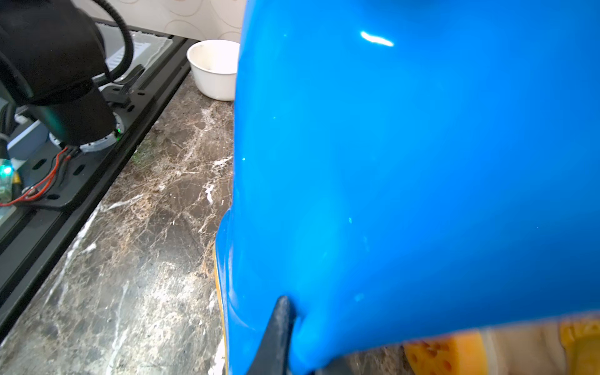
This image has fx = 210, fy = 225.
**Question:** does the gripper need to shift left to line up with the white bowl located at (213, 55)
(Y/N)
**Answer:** Y

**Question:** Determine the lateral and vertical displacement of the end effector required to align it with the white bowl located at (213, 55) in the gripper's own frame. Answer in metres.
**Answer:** It's 0.161 m left and 0.117 m up in the gripper's frame.

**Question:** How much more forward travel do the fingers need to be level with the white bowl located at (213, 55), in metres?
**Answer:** Around 0.381 m to go.

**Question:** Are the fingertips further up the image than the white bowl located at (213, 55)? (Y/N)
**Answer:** N.

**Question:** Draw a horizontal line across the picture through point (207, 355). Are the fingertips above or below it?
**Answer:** In the picture, the fingertips are above point (207, 355).

